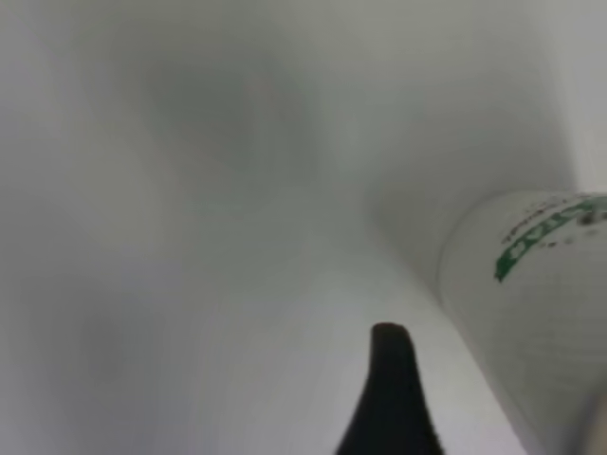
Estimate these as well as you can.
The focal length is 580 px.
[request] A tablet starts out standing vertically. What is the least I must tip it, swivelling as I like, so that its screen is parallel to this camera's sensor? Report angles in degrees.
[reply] 78
